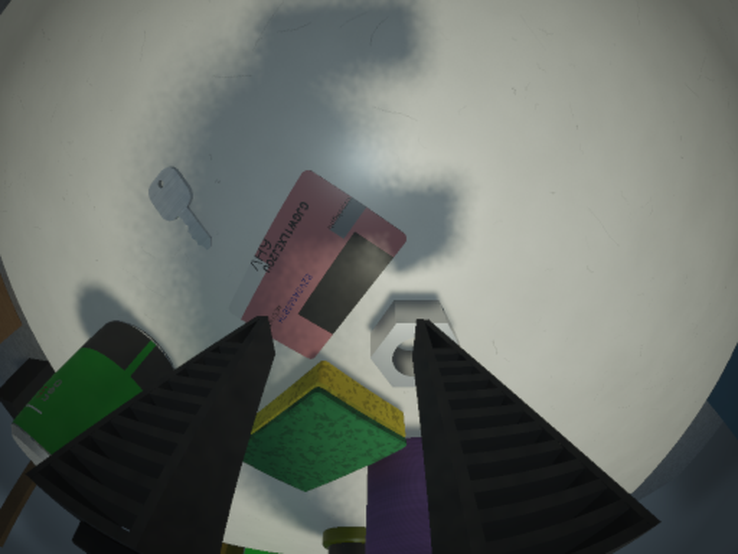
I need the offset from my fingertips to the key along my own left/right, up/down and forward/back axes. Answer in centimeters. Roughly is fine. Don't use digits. Left eight centimetres, up four centimetres, forward four centimetres.
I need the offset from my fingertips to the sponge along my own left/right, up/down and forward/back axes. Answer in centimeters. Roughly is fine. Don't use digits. Left two centimetres, down eight centimetres, forward two centimetres.
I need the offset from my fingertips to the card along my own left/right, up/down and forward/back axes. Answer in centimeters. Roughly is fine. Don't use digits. Left two centimetres, up one centimetre, forward five centimetres.
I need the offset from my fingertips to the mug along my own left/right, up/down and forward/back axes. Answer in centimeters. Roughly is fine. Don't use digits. Right three centimetres, down thirteen centimetres, back one centimetre.
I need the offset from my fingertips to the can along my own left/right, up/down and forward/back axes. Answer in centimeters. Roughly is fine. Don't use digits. Left fourteen centimetres, down four centimetres, back one centimetre.
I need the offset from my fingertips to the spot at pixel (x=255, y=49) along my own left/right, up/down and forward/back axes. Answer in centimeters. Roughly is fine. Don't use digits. Left four centimetres, up eleven centimetres, forward five centimetres.
